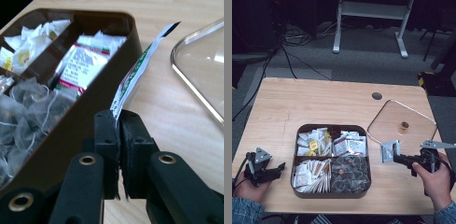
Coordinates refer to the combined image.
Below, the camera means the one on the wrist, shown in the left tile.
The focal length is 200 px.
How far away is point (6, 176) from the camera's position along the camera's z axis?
17.7 cm

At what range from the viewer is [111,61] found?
0.202 m

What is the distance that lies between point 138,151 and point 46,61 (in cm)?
24.7

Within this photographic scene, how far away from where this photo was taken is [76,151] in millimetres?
209

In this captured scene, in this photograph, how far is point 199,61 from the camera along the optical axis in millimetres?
245

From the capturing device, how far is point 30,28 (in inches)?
14.41

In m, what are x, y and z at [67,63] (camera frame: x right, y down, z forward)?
(-0.054, -0.059, 0.242)

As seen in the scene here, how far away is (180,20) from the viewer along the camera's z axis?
0.979 ft

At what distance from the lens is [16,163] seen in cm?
17.9

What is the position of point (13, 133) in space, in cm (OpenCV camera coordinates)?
(-10.5, 2.2, 20.8)

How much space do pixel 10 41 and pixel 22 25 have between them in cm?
4.0

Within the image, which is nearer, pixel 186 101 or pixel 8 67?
pixel 186 101

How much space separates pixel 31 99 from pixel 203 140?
0.594ft

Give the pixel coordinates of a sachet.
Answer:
[133, 71]

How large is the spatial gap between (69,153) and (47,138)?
3.7cm

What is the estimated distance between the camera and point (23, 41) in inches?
13.34

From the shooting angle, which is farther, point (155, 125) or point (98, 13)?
point (98, 13)

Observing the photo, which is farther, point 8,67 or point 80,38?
point 8,67
